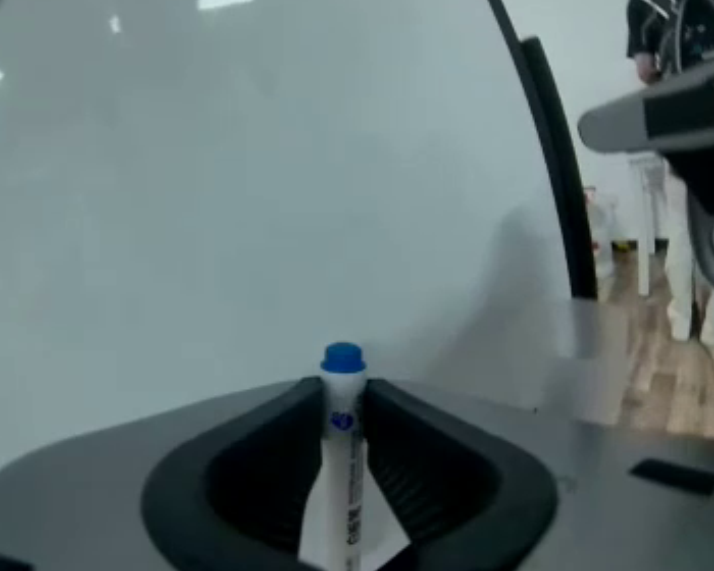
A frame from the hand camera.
Input: So how far away from us is point x=460, y=257 in this picture? Round it.
Output: 19cm
Input: So how far away from us is point x=378, y=180 in this picture? Round it.
Output: 15cm
Input: So how far away from us is the marker at x=341, y=492 in this picture? Round it.
Output: 12cm
Input: So how far away from us is point x=400, y=206 in this picture? Round it.
Output: 16cm
Input: So how far away from us is point x=166, y=60 in this picture? Round it.
Output: 9cm
